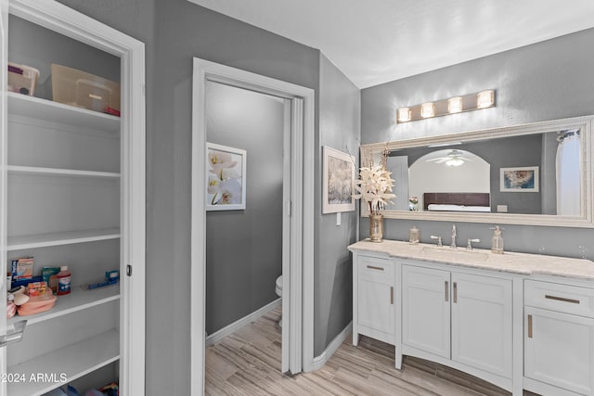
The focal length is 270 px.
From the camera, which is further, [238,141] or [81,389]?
[238,141]

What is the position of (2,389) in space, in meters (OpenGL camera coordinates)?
(-0.90, -0.58, -0.82)

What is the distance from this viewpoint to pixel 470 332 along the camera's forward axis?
6.21 feet

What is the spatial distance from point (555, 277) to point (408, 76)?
2.02 metres

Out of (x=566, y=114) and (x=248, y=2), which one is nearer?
(x=248, y=2)

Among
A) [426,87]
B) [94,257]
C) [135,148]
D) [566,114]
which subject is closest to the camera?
[135,148]

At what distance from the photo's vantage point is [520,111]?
7.07 ft

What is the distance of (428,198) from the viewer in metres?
2.54

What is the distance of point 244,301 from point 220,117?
1920 millimetres

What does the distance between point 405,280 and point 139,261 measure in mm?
1863

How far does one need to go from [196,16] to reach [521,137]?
8.32ft

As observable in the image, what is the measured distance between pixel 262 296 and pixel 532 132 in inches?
116

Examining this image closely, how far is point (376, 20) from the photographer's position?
1.83 m

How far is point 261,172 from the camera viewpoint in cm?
313

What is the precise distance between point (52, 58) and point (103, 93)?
0.30 meters

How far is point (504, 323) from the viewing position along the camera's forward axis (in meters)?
1.78

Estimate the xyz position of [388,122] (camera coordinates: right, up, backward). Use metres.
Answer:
(0.95, 0.78, -2.78)

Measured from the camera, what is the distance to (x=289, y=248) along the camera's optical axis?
2.15 m

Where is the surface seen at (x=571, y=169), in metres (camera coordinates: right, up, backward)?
(2.02, 0.21, -1.98)

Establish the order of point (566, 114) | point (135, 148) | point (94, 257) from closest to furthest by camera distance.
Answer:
point (135, 148), point (94, 257), point (566, 114)

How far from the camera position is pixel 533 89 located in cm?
210

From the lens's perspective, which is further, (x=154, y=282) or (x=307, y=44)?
(x=307, y=44)

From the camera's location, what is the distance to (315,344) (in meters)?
2.17
